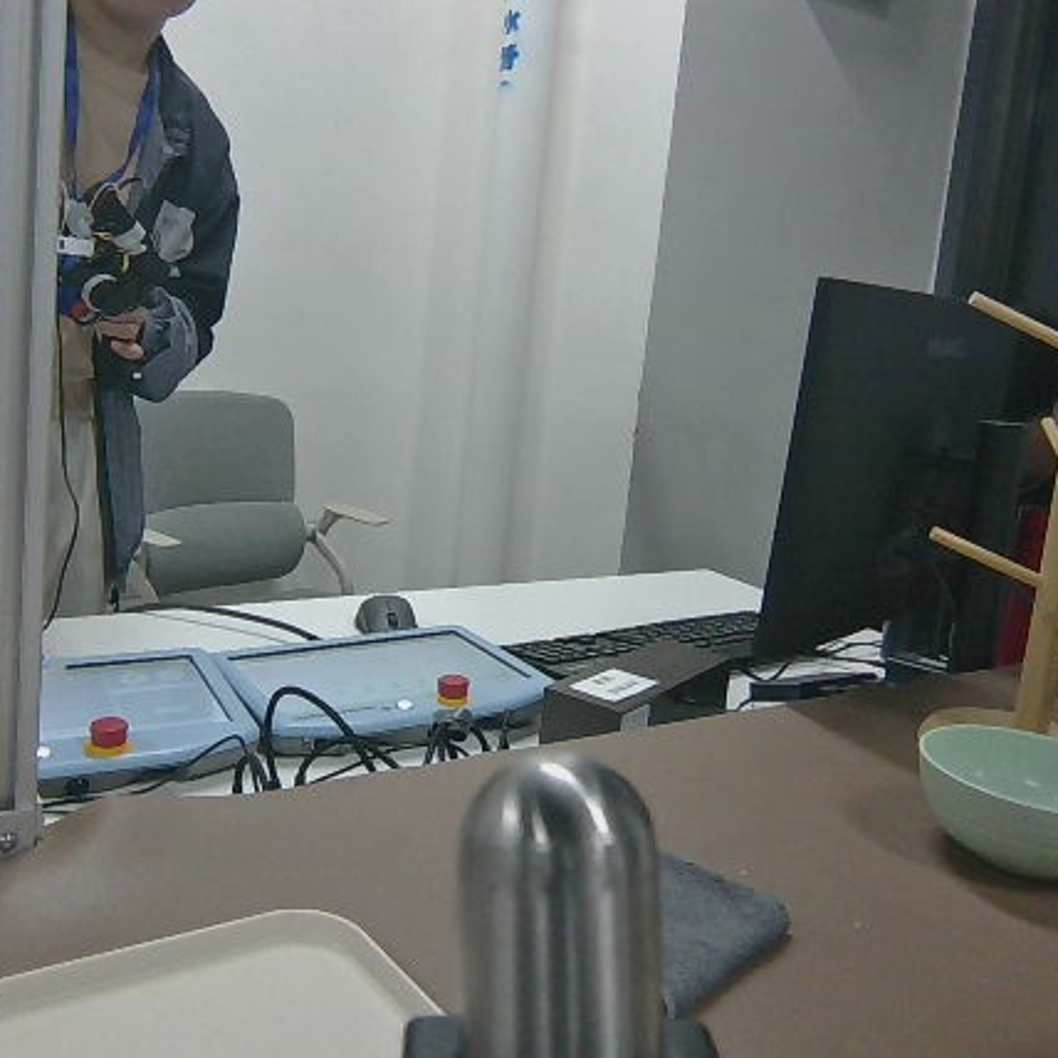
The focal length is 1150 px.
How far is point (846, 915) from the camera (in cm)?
61.2
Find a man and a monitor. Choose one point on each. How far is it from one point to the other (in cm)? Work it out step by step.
Man: at (144, 137), depth ≈ 147.4 cm
Monitor: at (903, 446), depth ≈ 106.9 cm
Difference in the image plane ≈ 91.7 cm
Depth difference = 147.4 - 106.9 = 40.5 cm
Straight-line distance = √(difference in the image plane² + depth difference²) = √(91.7² + 40.5²) = 100.2 cm
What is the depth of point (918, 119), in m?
2.759
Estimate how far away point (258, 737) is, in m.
0.961
